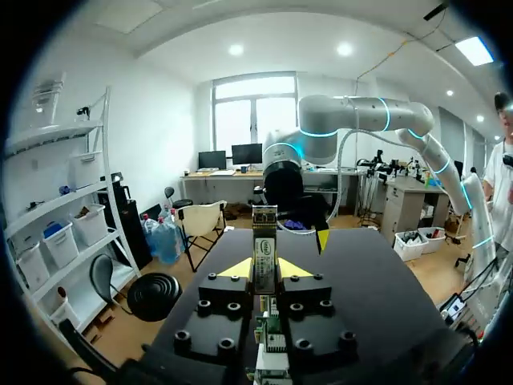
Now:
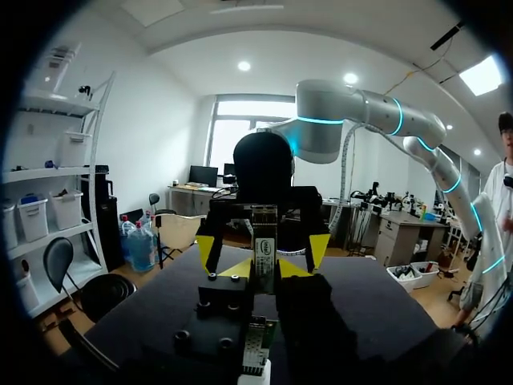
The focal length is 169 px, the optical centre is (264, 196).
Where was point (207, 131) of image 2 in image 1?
[208, 116]
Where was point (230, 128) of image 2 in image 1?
[231, 110]
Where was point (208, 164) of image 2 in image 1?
[215, 148]
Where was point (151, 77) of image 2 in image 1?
[144, 78]
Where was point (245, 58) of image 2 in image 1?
[236, 43]
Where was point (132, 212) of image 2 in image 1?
[151, 209]
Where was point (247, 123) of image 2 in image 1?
[247, 102]
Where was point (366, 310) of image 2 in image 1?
[366, 273]
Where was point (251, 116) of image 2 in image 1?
[250, 96]
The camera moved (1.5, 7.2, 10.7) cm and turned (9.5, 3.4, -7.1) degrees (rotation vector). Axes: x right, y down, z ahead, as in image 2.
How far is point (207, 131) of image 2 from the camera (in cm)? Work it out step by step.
Match in image 1: (208, 116)
Lens distortion: too large to triangulate
Depth ≈ 300.9 cm
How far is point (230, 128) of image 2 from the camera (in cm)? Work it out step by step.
Match in image 1: (231, 110)
Lens distortion: too large to triangulate
Depth ≈ 305.2 cm
